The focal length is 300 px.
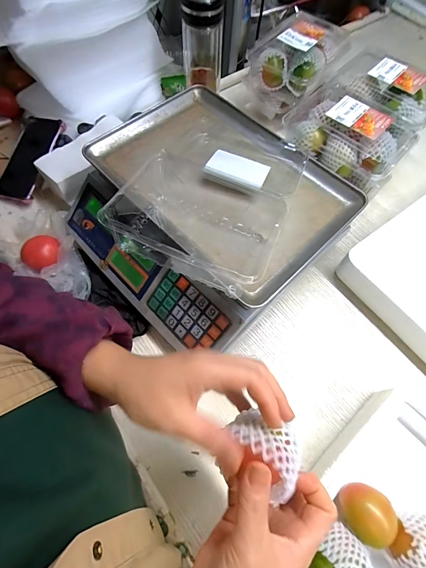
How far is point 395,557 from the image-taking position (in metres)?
0.285

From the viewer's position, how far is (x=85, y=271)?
459 mm

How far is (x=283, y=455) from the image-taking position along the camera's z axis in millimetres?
211

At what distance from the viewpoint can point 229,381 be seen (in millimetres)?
214

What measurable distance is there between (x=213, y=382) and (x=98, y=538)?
0.124 meters

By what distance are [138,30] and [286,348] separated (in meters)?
0.599

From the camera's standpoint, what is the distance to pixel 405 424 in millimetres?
355

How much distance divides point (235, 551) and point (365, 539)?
0.181 metres

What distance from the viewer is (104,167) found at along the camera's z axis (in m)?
0.418

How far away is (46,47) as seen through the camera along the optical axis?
461mm

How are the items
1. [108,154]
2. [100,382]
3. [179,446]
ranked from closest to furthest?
[100,382] < [179,446] < [108,154]

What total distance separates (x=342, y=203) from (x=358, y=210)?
1.08 inches

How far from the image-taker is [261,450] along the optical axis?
0.686 feet

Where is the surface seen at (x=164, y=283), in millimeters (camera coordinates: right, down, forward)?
(-65, 0, 400)

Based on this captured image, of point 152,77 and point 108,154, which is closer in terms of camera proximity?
point 108,154

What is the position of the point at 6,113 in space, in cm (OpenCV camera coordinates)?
(-42.6, -35.1, 61.7)

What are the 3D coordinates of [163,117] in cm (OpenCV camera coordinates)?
(-7.7, -25.9, 46.6)

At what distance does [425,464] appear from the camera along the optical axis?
0.345m

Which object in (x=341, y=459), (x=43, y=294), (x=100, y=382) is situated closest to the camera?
(x=100, y=382)

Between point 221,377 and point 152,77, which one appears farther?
point 152,77

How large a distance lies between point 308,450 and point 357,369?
13.0 cm

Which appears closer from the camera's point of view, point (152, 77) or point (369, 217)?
point (369, 217)

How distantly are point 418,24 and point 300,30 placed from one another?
24.41 inches
